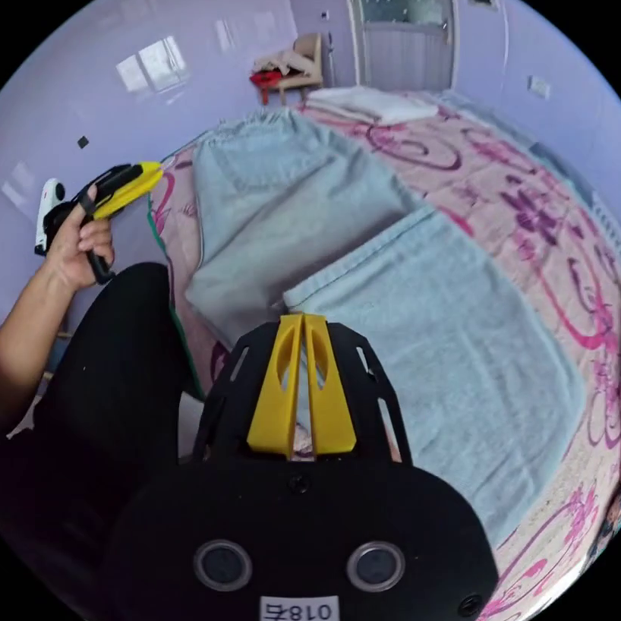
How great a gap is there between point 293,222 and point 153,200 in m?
0.364

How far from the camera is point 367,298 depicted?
18.5cm

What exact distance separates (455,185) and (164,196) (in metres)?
0.536

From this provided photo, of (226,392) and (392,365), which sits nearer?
(226,392)

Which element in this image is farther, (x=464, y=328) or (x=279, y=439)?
(x=464, y=328)

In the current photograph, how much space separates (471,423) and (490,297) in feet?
0.387

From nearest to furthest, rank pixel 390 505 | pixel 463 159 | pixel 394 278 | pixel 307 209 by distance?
pixel 390 505, pixel 394 278, pixel 307 209, pixel 463 159

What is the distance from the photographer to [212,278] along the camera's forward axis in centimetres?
20.9

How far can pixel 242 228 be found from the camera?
0.764 feet

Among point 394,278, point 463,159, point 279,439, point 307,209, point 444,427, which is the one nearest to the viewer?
point 279,439

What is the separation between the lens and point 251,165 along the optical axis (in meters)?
0.275

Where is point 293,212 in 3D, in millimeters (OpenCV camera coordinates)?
(-19, -114, 235)

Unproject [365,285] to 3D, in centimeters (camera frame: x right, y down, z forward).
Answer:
(4.9, -2.3, 18.9)

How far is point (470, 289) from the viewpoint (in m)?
0.174

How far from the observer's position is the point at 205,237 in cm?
23.0

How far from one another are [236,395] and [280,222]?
0.670ft

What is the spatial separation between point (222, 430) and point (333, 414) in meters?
0.037

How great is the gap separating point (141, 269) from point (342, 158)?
0.351 metres

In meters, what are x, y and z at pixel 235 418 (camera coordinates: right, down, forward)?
(-0.025, 0.036, 0.064)

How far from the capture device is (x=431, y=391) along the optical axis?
0.497 ft

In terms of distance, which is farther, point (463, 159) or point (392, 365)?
point (463, 159)

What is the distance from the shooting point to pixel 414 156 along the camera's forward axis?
12.57 inches

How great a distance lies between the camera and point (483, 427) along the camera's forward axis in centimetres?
13.4
